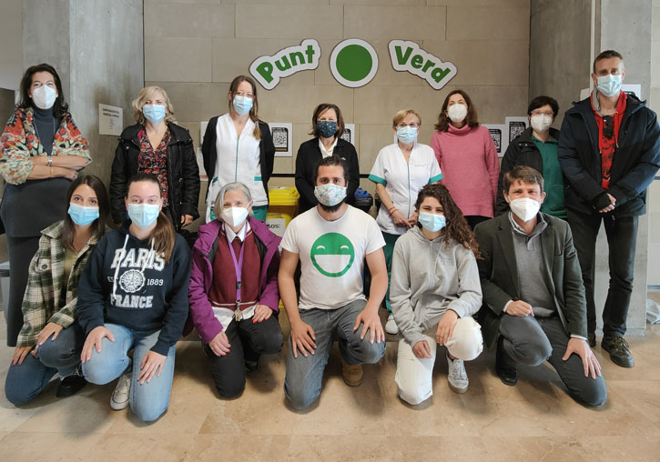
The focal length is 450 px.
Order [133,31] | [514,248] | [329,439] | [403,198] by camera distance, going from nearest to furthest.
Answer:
1. [329,439]
2. [514,248]
3. [403,198]
4. [133,31]

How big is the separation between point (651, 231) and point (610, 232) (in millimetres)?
2227

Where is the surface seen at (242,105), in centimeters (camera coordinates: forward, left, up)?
(323, 63, 90)

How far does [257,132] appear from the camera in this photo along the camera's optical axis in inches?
131

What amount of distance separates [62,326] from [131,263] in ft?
1.57

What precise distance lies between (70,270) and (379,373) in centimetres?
188

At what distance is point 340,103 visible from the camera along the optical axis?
4.77 m

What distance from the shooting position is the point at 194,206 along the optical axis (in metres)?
3.34

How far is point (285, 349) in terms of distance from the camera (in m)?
3.04

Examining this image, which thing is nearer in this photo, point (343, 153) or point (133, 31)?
point (343, 153)

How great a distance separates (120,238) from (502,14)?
14.3 feet

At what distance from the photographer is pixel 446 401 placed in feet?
7.97

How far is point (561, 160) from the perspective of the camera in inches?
121

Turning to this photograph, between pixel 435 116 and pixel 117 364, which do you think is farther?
pixel 435 116

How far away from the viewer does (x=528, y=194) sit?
257 cm

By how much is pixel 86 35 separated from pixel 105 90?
18.3 inches

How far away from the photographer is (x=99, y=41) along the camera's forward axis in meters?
3.88

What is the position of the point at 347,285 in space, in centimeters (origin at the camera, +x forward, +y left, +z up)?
(262, -10, -32)

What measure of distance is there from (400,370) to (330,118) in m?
1.87

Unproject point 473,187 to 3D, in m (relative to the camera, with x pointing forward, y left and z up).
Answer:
(3.40, -1.08, 0.33)

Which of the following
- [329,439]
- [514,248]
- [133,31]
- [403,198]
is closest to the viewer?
[329,439]

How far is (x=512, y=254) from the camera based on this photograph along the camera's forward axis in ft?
8.70
